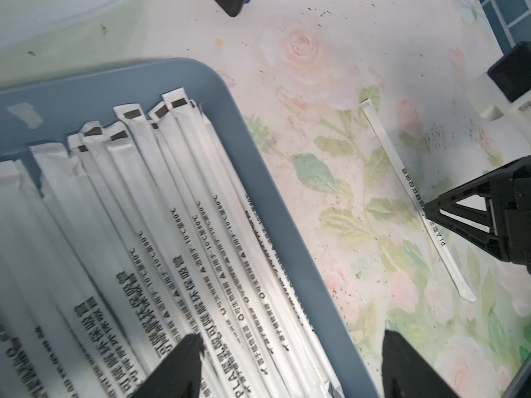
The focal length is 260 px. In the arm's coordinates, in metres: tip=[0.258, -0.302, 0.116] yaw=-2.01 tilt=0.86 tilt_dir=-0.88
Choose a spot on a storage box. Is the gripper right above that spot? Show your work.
Storage box: pixel (94, 85)
Where the gripper would land: (227, 305)
Error right in the picture ≈ -0.090 m
Error up in the picture ≈ 0.116 m
Picture right, in the arm's axes = (cos(yaw), sin(yaw)) = (cos(-2.01), sin(-2.01)) = (-0.425, -0.905)
Picture up, in the arm's axes = (-sin(yaw), cos(yaw)) = (0.905, -0.425)
Move = error right * picture right + error up * picture up = -0.090 * (-0.425, -0.905) + 0.116 * (0.905, -0.425) = (0.143, 0.032) m
Goal = tip + move = (0.258, -0.302) + (0.143, 0.032) = (0.401, -0.270) m
Distance to move = sqrt(0.143^2 + 0.032^2) = 0.147 m
Lined up (within 0.02 m)? 0.147 >= 0.02, so no
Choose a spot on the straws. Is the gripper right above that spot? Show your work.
Straws: pixel (167, 196)
Where the gripper would land: (227, 305)
Error right in the picture ≈ -0.045 m
Error up in the picture ≈ 0.065 m
Picture right, in the arm's axes = (cos(yaw), sin(yaw)) = (cos(-2.01), sin(-2.01)) = (-0.425, -0.905)
Picture up, in the arm's axes = (-sin(yaw), cos(yaw)) = (0.905, -0.425)
Move = error right * picture right + error up * picture up = -0.045 * (-0.425, -0.905) + 0.065 * (0.905, -0.425) = (0.078, 0.013) m
Goal = tip + move = (0.258, -0.302) + (0.078, 0.013) = (0.336, -0.289) m
Distance to move = sqrt(0.078^2 + 0.013^2) = 0.079 m
Lined up (within 0.02 m)? 0.079 >= 0.02, so no
